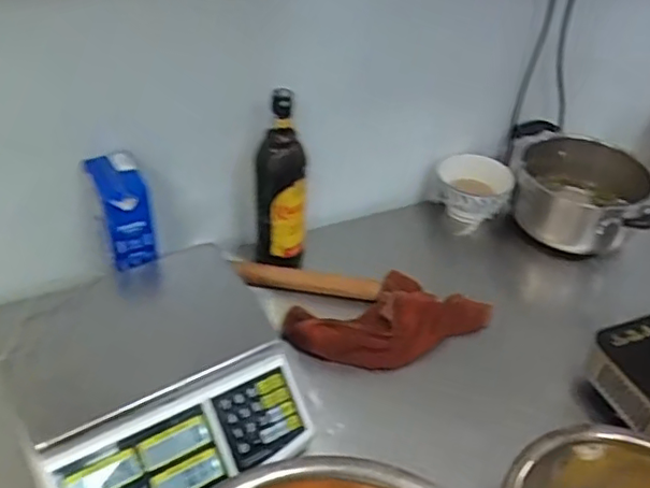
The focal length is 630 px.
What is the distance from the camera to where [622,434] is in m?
0.64

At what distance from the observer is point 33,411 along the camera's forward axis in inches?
26.43

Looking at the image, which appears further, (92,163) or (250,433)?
(92,163)

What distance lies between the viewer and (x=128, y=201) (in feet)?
2.58

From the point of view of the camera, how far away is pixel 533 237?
112.6 centimetres

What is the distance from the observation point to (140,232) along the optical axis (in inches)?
32.65

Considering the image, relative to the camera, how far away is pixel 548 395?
85.5 centimetres

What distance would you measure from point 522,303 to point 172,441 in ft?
2.32

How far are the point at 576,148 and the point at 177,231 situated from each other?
2.484 feet

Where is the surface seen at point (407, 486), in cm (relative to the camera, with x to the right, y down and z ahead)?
(7.7, 22.7, 59.0)

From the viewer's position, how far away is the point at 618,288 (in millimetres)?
1108

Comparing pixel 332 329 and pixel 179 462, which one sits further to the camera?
pixel 332 329

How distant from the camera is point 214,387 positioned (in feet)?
2.25

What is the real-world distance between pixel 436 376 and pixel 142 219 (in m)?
0.43

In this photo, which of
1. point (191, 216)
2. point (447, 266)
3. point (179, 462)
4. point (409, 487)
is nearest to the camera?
point (409, 487)

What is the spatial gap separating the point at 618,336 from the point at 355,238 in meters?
0.51

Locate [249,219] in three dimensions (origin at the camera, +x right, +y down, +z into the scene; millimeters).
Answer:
(-124, -40, 1034)

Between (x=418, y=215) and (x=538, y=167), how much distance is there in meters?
0.29

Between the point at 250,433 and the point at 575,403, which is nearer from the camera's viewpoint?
the point at 250,433

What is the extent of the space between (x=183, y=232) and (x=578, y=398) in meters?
0.66

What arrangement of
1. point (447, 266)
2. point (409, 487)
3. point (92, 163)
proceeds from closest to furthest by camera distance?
1. point (409, 487)
2. point (92, 163)
3. point (447, 266)

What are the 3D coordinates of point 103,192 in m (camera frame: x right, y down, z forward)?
(-0.280, -0.065, 0.794)

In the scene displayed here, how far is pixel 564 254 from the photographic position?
108.3 centimetres
